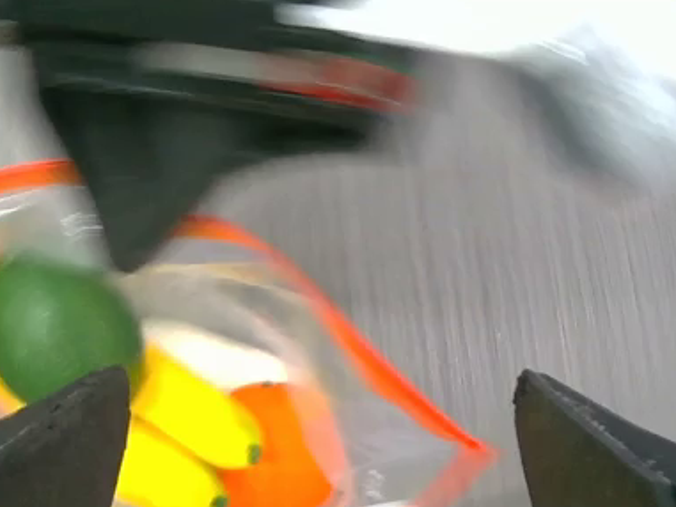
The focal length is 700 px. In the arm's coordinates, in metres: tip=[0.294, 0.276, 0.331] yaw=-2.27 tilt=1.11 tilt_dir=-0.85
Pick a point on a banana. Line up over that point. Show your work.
Banana: at (178, 403)
Spot straight below the gripper: (203, 425)
Error right in the picture ≈ -0.012 m
Error up in the picture ≈ 0.011 m
Picture right, in the arm's axes = (cos(yaw), sin(yaw)) = (cos(-2.27), sin(-2.27)) = (-0.644, -0.765)
Picture up, in the arm's axes = (-sin(yaw), cos(yaw)) = (0.765, -0.644)
Move = error right · picture right + error up · picture up = -0.012 · (-0.644, -0.765) + 0.011 · (0.765, -0.644) = (0.016, 0.002) m
New position = tip + move = (0.294, 0.276) + (0.016, 0.002) = (0.310, 0.278) m
Distance to move = √(0.016² + 0.002²) = 0.016 m
Lined up already (within 0.02 m)? 0.016 < 0.02, so yes
